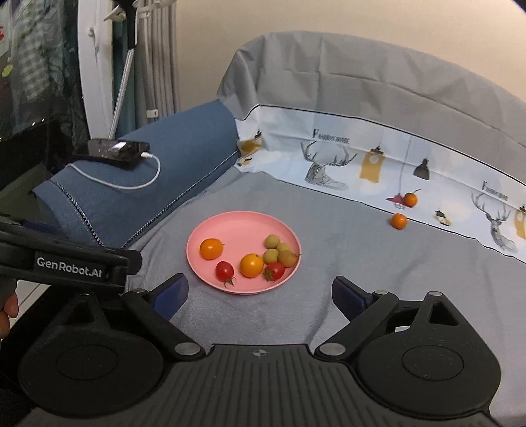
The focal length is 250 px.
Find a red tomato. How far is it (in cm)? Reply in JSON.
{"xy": [274, 270], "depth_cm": 38.6}
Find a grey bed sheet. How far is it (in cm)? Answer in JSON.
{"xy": [349, 239], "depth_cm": 48.7}
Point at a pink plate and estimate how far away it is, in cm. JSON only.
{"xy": [243, 232], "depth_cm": 47.8}
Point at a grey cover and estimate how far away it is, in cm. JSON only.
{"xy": [415, 92], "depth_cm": 54.2}
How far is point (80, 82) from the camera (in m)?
0.766
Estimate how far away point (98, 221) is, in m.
0.324
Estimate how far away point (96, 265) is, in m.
0.098
